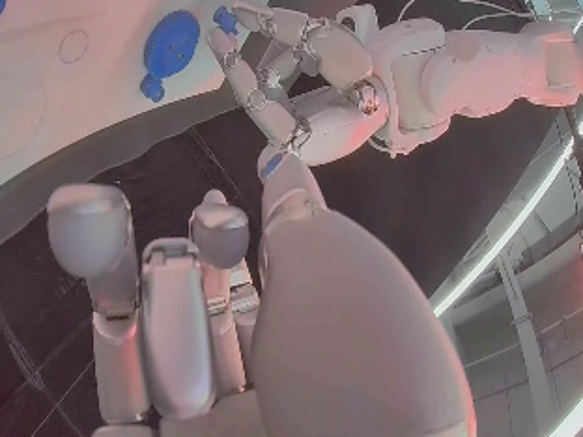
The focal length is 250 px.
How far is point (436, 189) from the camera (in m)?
0.925
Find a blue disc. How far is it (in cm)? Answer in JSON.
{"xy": [170, 38], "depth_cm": 18.9}
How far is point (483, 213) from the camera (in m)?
0.924
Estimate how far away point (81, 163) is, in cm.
21.7
